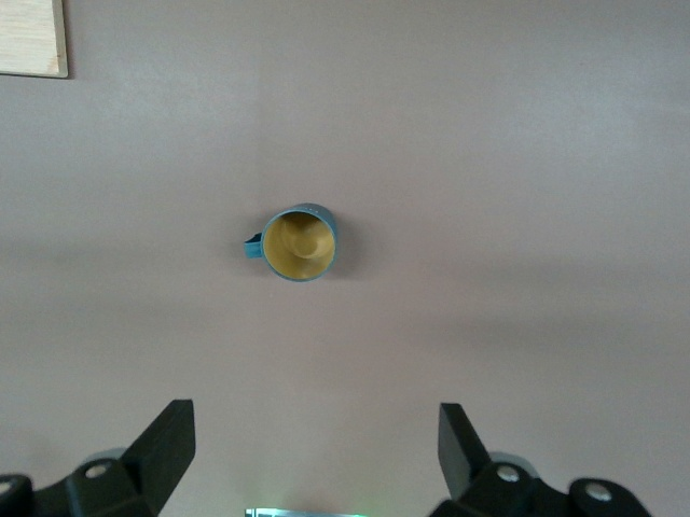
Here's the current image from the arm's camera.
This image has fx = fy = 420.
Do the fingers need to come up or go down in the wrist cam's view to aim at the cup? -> Up
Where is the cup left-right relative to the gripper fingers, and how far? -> 5.4cm left
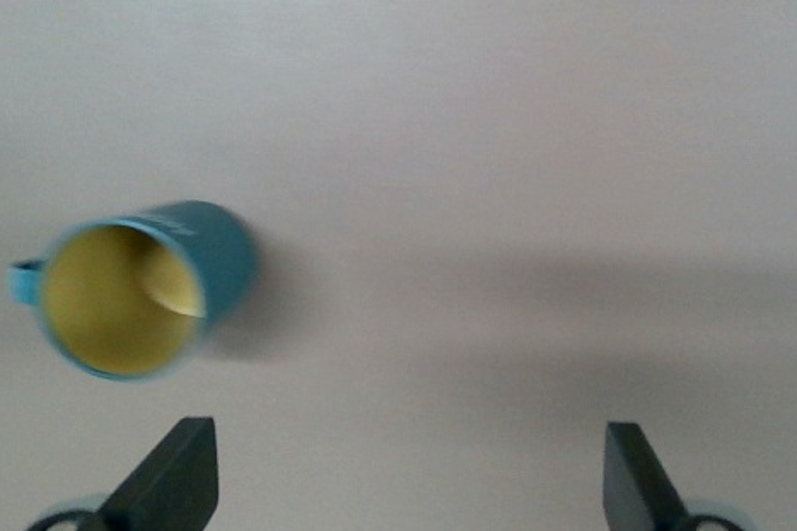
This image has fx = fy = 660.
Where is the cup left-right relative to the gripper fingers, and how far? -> 18.2cm left
